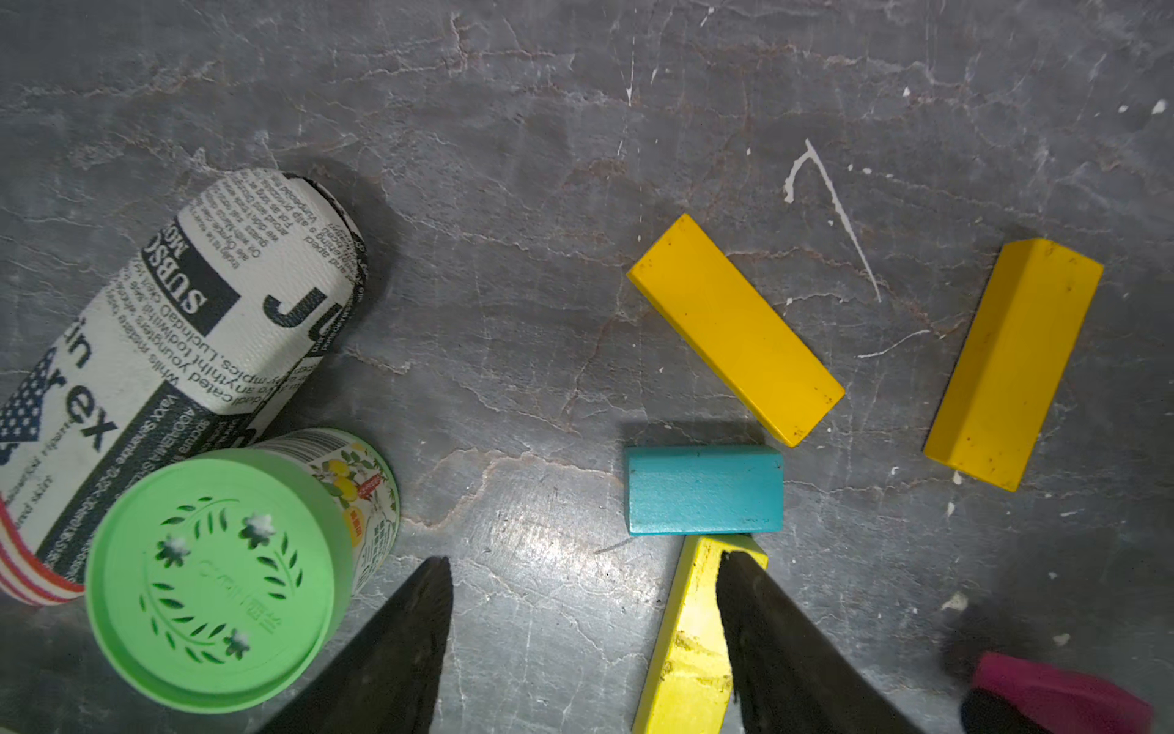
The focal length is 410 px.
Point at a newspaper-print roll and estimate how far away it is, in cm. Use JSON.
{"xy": [202, 337], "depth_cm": 12.6}
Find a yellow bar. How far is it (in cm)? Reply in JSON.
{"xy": [1025, 329], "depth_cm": 16.0}
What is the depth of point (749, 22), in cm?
16.9
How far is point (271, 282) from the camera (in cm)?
12.8
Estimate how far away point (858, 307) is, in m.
0.174
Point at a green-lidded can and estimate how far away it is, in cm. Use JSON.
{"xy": [234, 554], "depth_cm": 11.7}
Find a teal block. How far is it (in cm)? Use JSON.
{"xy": [694, 487], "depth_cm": 15.8}
